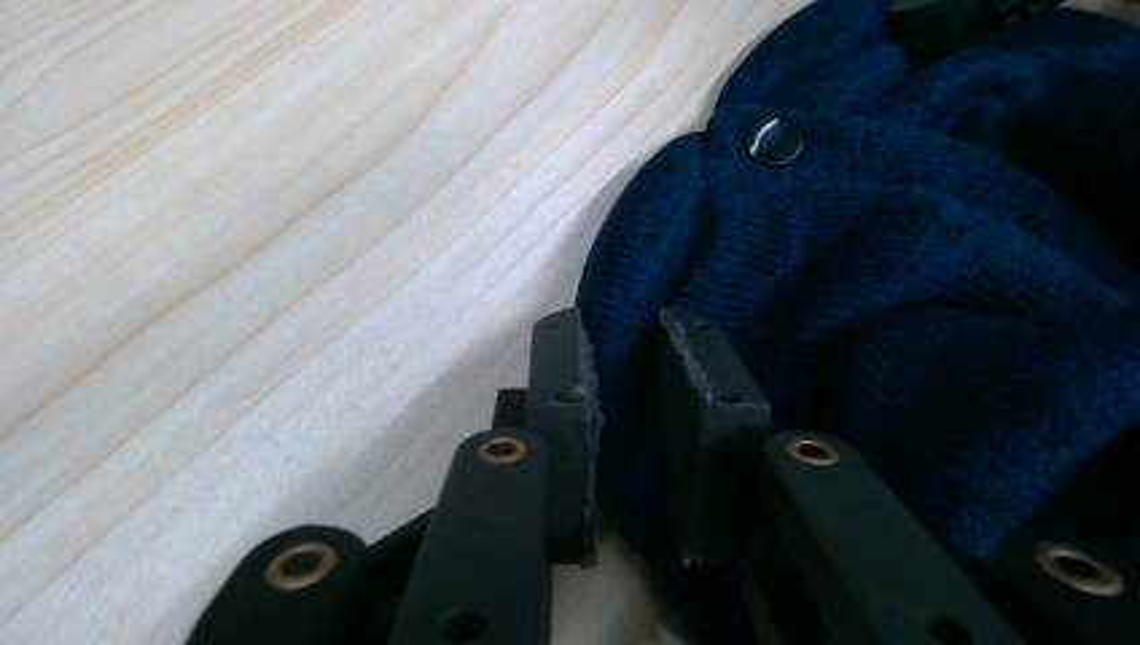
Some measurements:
- How wide is the dark button, for grasping purposes? No need to be exact.
- 1 centimetre
- The dark button at column 772, row 138 and the blue fabric at column 904, row 264: distance? No need to be exact.
- 4 centimetres
